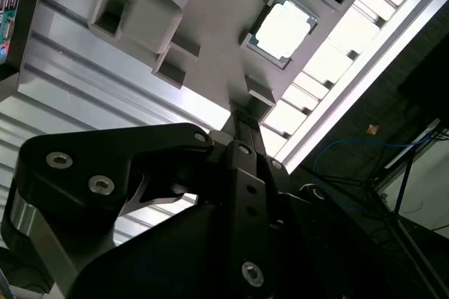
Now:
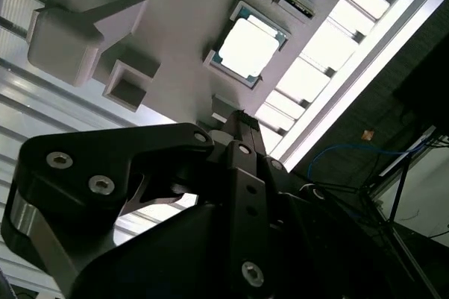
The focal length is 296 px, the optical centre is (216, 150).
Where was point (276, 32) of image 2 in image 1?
[308, 16]
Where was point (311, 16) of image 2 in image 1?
[341, 1]
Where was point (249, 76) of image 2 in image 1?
[282, 57]
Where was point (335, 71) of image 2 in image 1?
[357, 54]
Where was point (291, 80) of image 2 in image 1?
[318, 63]
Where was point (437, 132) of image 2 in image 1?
[441, 125]
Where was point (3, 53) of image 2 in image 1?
[57, 37]
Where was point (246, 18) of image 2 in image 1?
[282, 3]
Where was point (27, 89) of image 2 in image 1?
[74, 70]
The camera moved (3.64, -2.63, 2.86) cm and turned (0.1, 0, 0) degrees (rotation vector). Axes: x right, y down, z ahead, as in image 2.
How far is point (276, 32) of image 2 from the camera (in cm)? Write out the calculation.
In image 1: (308, 16)
Lens distortion: small
With the camera's turn undone = (308, 16) rotated by (-0.1, 0, 0) degrees = (308, 17)
Parallax in x = 308 − 276 = 32 px
Pixels from centre = 308 − 216 = 92 px
Depth = (focal length × move right − pixels from centre × move ahead) ÷ parallax = (296 × 3.64 − 92 × 2.86) ÷ 32 = (1077.44 − 263.12) ÷ 32 = 814.32 ÷ 32 = 25.4 cm
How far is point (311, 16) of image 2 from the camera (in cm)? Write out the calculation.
In image 1: (341, 1)
Lens distortion: small
With the camera's turn undone = (341, 1) rotated by (-0.1, 0, 0) degrees = (341, 2)
Parallax in x = 341 − 311 = 30 px
Pixels from centre = 341 − 216 = 125 px
Depth = (focal length × move right − pixels from centre × move ahead) ÷ parallax = (296 × 3.64 − 125 × 2.86) ÷ 30 = (1077.44 − 357.5) ÷ 30 = 719.94 ÷ 30 = 24.0 cm
